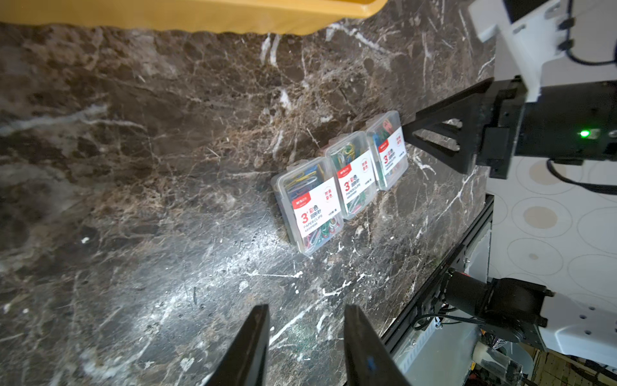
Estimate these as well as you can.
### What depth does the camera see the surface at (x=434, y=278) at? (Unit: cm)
Approx. 42.4 centimeters

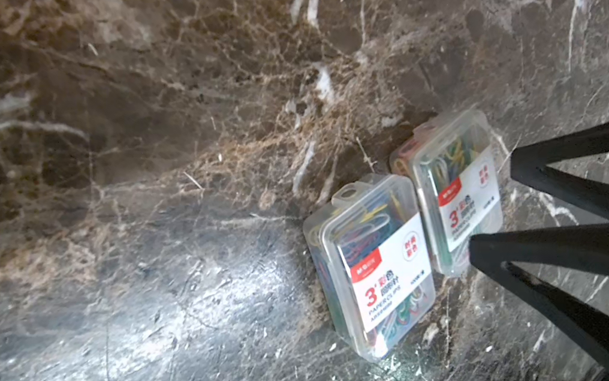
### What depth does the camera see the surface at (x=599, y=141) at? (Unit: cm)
Approx. 21.0 centimeters

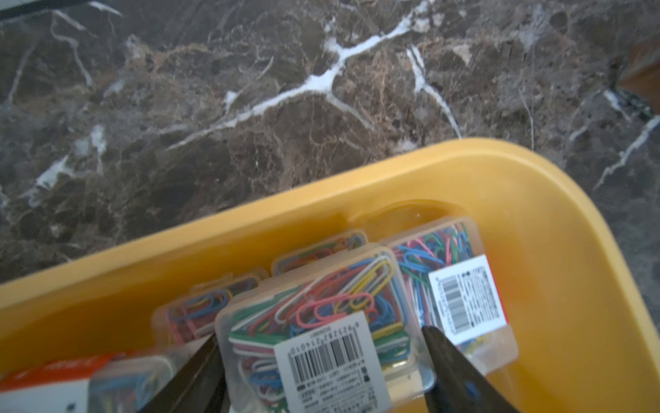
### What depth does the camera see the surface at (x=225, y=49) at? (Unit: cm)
Approx. 14.7 centimeters

